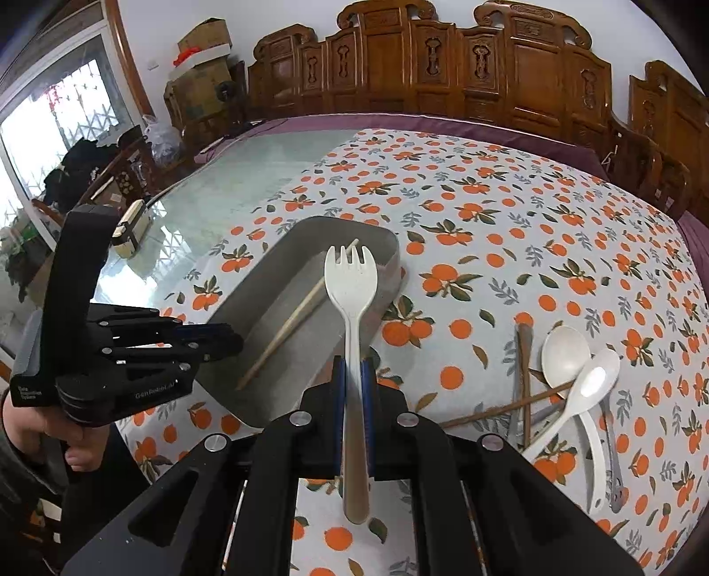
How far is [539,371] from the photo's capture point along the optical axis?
19.4 cm

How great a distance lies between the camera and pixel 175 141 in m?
1.317

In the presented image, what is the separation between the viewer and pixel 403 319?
0.255m

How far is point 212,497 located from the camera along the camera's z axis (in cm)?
4.6

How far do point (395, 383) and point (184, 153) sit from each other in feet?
6.382

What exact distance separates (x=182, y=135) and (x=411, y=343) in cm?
185.2

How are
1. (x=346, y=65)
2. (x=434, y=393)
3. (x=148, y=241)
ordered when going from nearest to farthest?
(x=434, y=393), (x=148, y=241), (x=346, y=65)

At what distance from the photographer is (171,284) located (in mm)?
370

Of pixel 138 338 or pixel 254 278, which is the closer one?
pixel 138 338

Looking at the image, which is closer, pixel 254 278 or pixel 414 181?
pixel 254 278

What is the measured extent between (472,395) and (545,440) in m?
0.075

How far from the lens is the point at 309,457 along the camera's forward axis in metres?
0.067

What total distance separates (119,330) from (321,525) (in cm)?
20.7

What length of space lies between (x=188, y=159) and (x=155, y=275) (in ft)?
5.035

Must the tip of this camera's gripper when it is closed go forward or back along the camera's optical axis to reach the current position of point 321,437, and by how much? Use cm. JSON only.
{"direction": "back", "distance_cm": 5.5}

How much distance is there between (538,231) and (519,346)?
7.26 inches

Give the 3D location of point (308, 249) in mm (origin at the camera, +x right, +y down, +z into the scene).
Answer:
(-53, -59, 316)

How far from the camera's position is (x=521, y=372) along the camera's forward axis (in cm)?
19.7

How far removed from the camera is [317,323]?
0.875 feet

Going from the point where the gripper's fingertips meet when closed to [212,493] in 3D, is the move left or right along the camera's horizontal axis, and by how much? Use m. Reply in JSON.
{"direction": "left", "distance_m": 0.035}

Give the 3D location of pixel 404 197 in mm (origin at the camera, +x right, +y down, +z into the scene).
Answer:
(77, -150, 382)

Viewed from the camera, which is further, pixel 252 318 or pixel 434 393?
pixel 252 318

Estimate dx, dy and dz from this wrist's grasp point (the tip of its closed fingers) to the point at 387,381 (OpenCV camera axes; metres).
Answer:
(0.028, 0.032, 0.091)

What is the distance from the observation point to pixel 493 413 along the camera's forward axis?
0.183 metres

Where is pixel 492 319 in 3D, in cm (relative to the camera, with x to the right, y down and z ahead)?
(13.2, 1.9, 23.6)

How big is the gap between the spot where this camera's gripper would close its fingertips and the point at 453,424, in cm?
11.3

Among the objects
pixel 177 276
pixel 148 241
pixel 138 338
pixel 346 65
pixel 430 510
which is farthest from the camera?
pixel 346 65
